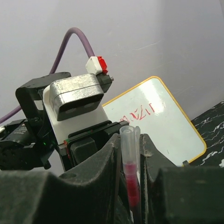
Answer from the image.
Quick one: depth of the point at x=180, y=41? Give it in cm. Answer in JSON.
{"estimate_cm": 70}

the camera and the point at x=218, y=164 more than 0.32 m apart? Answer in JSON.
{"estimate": true}

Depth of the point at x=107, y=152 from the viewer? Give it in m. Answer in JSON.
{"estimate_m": 0.10}

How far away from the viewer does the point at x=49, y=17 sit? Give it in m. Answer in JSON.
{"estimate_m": 0.59}

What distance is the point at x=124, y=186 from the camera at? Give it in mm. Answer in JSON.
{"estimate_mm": 199}

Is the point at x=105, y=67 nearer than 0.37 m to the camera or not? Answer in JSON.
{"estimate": true}

